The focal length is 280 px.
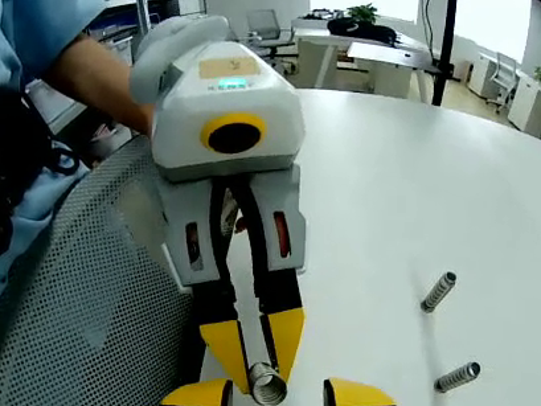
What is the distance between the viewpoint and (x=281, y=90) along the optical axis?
0.107 m

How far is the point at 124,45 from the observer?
1.497m

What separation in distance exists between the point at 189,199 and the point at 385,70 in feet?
9.506

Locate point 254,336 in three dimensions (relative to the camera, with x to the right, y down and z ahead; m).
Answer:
(-0.015, 0.121, 0.233)

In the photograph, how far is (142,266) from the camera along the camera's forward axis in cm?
24.1

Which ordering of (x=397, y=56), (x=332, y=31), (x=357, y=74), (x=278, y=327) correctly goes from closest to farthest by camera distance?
(x=278, y=327)
(x=397, y=56)
(x=332, y=31)
(x=357, y=74)

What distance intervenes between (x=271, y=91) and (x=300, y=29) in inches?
98.72

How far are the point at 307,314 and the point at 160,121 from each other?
21.4 centimetres

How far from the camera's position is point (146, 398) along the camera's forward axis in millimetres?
183

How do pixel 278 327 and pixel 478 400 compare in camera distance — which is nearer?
pixel 278 327

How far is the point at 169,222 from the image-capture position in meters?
0.145

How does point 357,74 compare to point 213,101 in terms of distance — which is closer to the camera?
point 213,101

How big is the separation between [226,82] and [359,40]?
6.731 feet

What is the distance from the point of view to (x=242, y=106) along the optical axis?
0.339 ft

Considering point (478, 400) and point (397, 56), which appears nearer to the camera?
point (478, 400)

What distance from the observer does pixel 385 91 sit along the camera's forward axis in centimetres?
256.1

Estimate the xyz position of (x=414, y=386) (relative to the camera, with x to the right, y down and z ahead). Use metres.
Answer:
(0.129, 0.157, 0.183)

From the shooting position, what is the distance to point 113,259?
0.704ft

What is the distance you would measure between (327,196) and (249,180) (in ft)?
0.769

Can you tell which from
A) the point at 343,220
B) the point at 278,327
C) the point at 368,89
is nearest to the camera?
the point at 278,327

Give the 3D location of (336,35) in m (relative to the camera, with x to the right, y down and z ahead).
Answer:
(0.475, -1.303, 1.811)

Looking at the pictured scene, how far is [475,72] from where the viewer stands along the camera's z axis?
124.65 inches

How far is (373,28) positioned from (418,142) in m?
1.760
